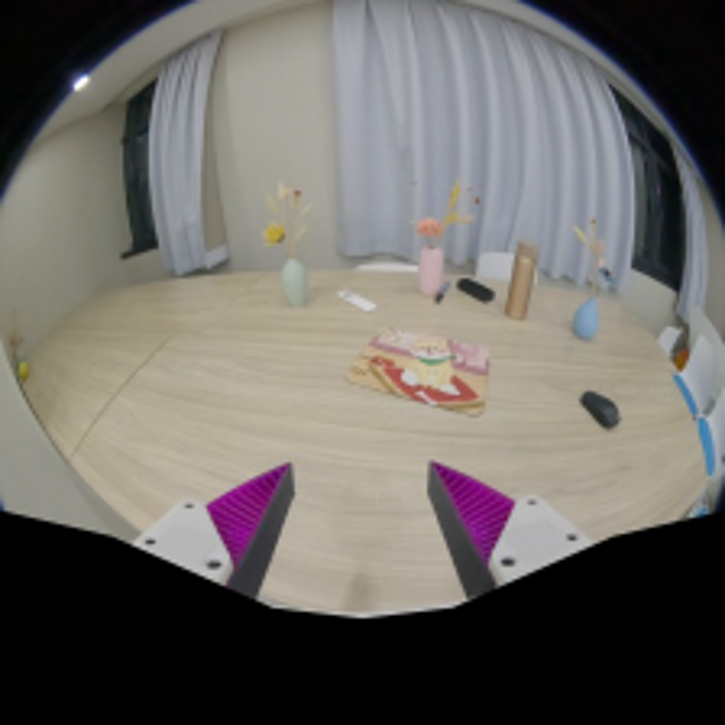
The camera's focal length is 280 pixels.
From the camera, how far is pixel (192, 205) (m)? A rough figure will do. Answer: 1.04 meters
Depth estimate for the pale wooden tabletop seen at (195, 406), please. In m, please. A rough figure will do. Answer: 0.47 meters
Depth estimate for pixel (331, 438), please. In m, please. A rough figure will do. Answer: 0.42 meters
What's the distance between the pale wooden tabletop seen at (195, 406) and pixel (357, 415) (m)? A rough figure will do. Answer: 0.31 meters
Depth of pixel (186, 383) from the viewer (m)? A rough figure will do. Answer: 0.52 meters
Am I right that pixel (409, 555) is closer to the camera than pixel (360, 438), or not? Answer: yes
Give the depth of pixel (199, 312) relative to the camera. In m, please. A rough figure will do. Answer: 0.79 meters
